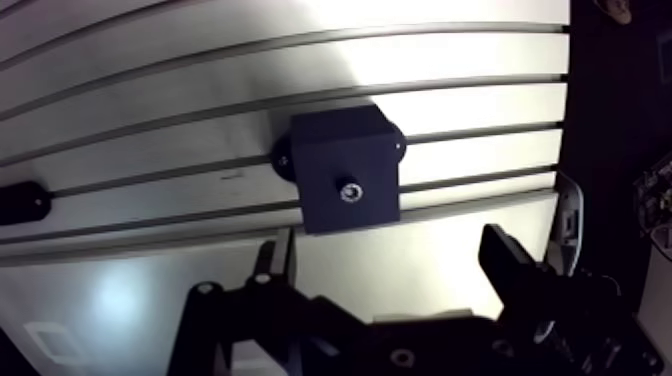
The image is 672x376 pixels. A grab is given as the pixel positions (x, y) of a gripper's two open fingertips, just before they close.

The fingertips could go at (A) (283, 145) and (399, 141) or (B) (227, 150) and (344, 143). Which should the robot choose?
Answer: A

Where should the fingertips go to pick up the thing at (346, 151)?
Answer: [[287, 180], [402, 164]]

